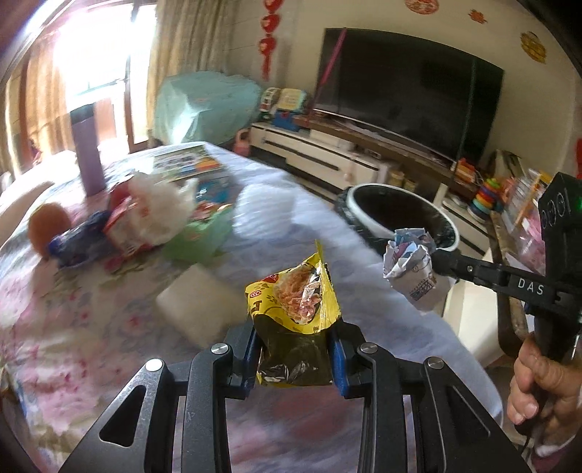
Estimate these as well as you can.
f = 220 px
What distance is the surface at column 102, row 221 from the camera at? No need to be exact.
about 21 cm
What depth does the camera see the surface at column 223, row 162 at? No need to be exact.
about 44 cm
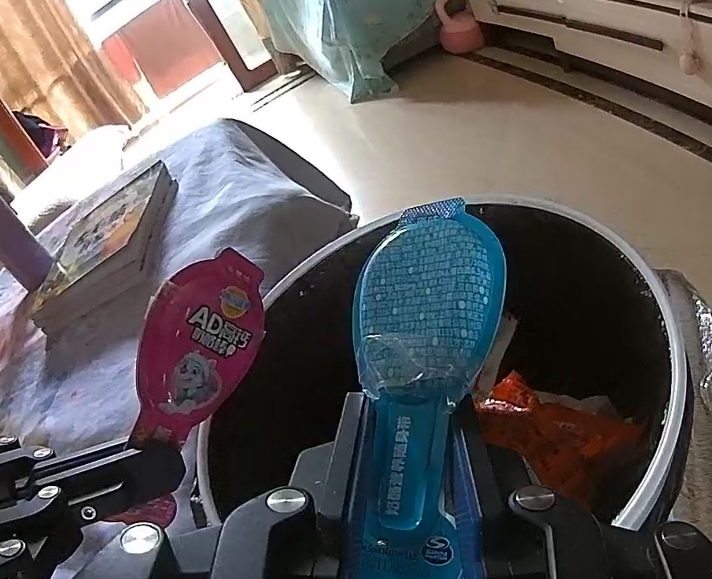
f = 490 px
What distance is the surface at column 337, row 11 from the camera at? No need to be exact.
about 143 cm
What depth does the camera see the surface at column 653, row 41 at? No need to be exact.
about 83 cm
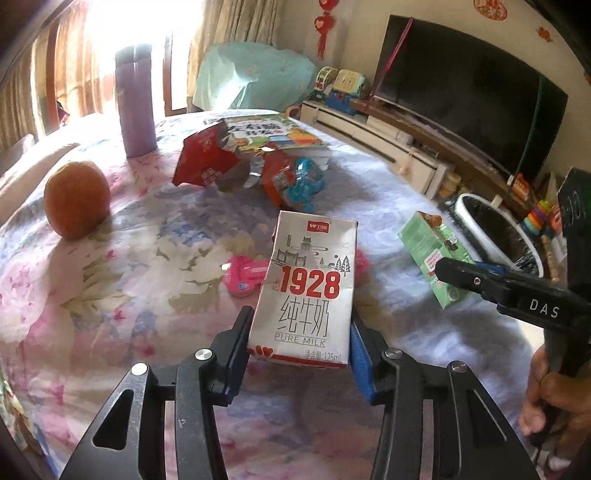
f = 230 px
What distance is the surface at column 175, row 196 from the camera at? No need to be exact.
about 23 cm
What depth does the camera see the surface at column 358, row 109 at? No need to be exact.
about 118 cm
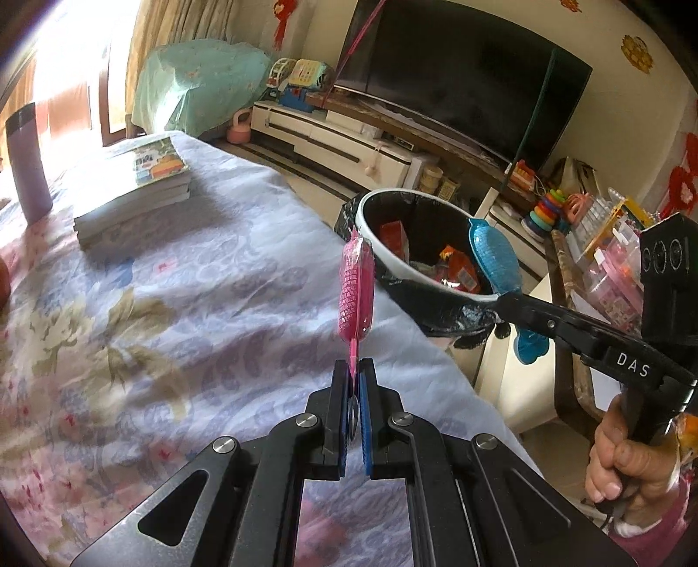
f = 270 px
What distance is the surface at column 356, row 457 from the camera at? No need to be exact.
about 15 cm
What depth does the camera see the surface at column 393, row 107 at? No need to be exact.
about 110 cm
